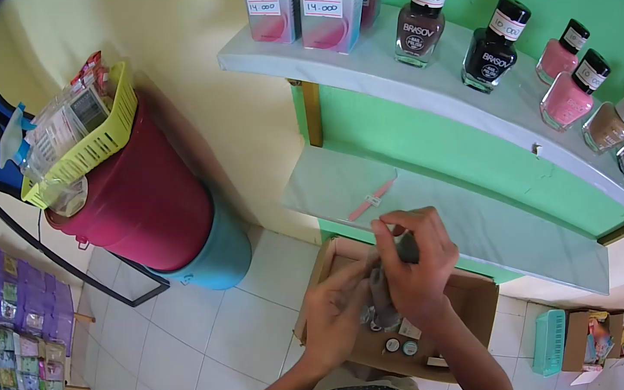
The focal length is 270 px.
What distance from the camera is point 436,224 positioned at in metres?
0.201

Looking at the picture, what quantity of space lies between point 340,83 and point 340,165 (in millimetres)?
236

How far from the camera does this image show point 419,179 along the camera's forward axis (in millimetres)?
349

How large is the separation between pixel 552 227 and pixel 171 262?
0.826 metres

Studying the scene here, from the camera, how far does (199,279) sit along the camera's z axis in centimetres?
72.2

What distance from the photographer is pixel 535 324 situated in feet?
2.338

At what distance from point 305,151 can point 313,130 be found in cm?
4.1

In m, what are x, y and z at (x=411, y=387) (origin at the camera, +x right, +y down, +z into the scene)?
(0.230, 0.478, 0.499)

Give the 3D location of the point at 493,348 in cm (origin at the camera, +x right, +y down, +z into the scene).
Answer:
(68.7, 59.3, 72.1)

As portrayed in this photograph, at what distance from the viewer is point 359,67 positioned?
136 millimetres

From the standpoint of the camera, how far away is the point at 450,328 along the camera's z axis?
0.227m

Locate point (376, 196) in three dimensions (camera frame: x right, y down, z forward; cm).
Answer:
(8.5, 0.1, 34.3)

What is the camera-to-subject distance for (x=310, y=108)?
0.329 metres

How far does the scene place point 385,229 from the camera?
21.9cm

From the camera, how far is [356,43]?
0.143 metres

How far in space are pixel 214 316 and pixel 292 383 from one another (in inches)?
32.06
